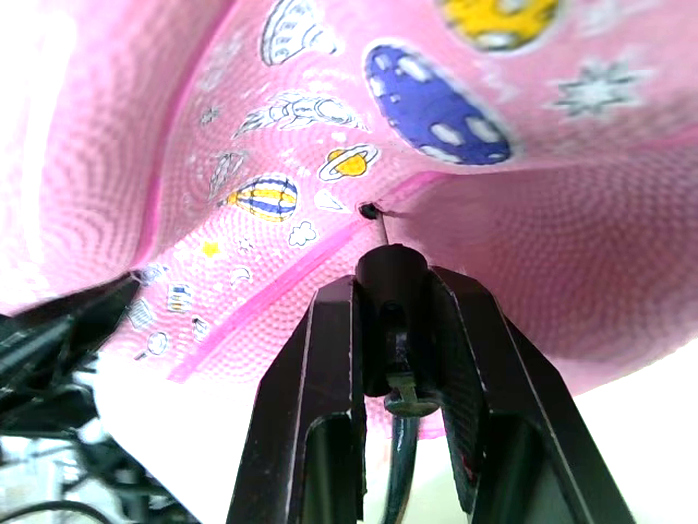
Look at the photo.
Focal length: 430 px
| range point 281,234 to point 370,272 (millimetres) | 40 |
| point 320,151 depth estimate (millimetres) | 104 |
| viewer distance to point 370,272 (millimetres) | 93 |
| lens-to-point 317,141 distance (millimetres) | 100 |
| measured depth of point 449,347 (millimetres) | 76 |
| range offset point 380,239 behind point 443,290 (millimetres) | 39 |
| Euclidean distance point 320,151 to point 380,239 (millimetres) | 31 |
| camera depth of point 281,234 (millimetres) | 123 |
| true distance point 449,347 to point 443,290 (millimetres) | 12 |
